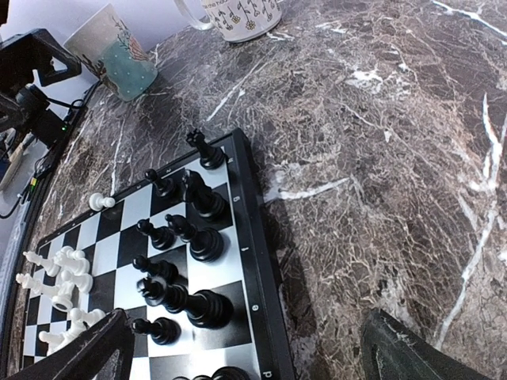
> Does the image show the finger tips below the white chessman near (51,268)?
Yes.
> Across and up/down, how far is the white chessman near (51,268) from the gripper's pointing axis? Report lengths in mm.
184 millimetres to the left, 67 millimetres down.
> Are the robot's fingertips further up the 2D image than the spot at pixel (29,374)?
Yes.
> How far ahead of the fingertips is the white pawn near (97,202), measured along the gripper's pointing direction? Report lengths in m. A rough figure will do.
0.12 metres.
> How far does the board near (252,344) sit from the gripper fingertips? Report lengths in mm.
22 millimetres.
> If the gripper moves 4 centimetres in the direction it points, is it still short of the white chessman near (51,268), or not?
Yes.
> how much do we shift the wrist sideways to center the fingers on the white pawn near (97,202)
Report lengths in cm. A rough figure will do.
13 centimetres to the left.
